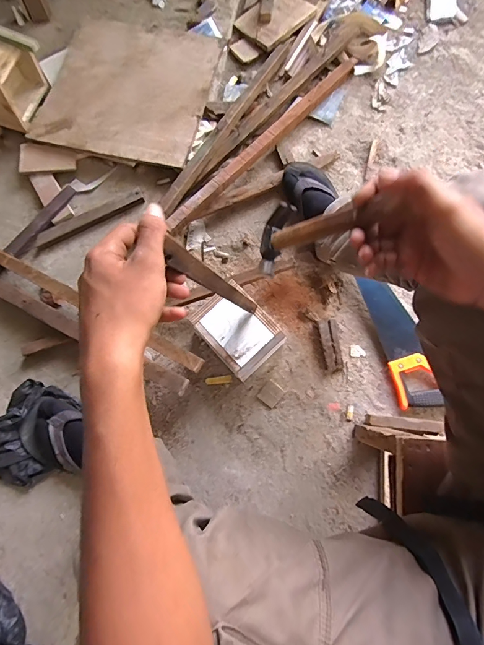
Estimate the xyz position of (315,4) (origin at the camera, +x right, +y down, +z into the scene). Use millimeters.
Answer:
(195, -842, 948)

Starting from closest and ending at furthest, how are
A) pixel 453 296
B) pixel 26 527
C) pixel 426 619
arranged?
1. pixel 453 296
2. pixel 426 619
3. pixel 26 527

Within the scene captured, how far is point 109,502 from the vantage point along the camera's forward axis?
212 millimetres

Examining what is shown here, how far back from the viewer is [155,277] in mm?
260

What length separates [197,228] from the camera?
2.774 feet

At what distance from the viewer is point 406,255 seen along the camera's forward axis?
320mm

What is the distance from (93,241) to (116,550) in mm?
738

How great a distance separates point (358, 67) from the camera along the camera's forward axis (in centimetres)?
91.2

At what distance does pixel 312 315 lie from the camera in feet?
2.601

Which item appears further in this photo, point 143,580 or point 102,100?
point 102,100

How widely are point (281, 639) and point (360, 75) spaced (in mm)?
1115

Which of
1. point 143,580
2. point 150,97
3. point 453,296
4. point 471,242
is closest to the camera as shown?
point 143,580

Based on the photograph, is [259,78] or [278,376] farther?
[259,78]

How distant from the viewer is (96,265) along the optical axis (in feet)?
0.866

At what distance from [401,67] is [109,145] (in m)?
0.756

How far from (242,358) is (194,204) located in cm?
35.0

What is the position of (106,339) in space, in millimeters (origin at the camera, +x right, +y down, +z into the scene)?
(-89, 11, 235)

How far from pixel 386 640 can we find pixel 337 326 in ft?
1.813

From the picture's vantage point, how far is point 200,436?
0.760 metres

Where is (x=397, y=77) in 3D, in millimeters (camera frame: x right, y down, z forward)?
(393, -620, 908)

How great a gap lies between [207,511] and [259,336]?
1.242 ft

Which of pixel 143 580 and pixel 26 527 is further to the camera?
pixel 26 527

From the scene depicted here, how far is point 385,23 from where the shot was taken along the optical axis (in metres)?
0.939
